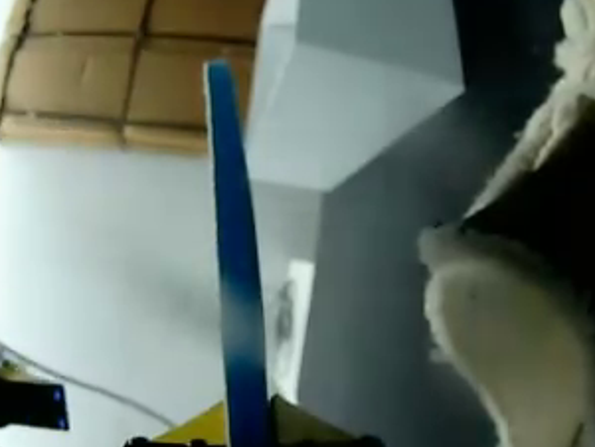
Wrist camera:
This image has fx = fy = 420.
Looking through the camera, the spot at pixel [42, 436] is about 1.2 m away.
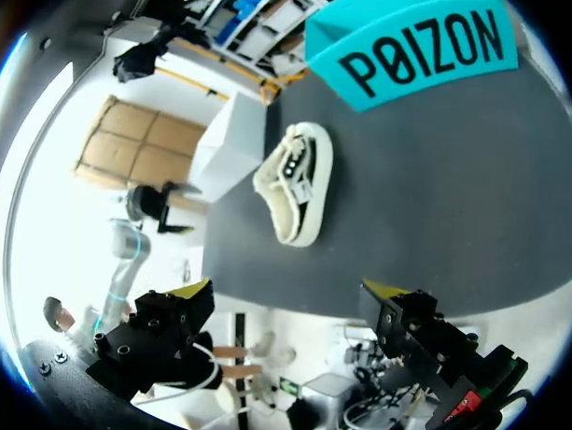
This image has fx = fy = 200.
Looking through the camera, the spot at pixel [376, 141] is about 0.3 m away.
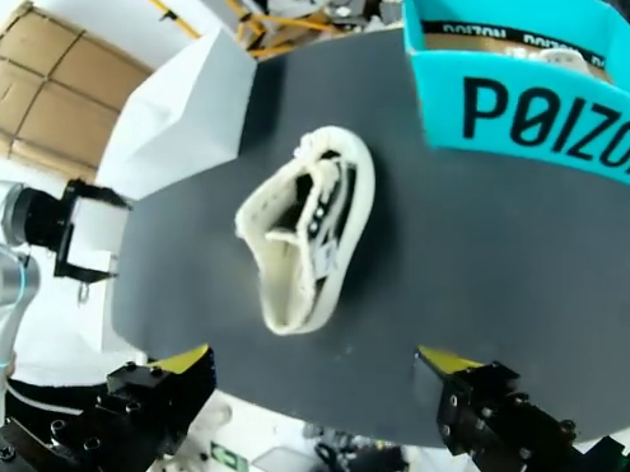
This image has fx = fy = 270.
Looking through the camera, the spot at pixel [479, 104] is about 0.2 m away.
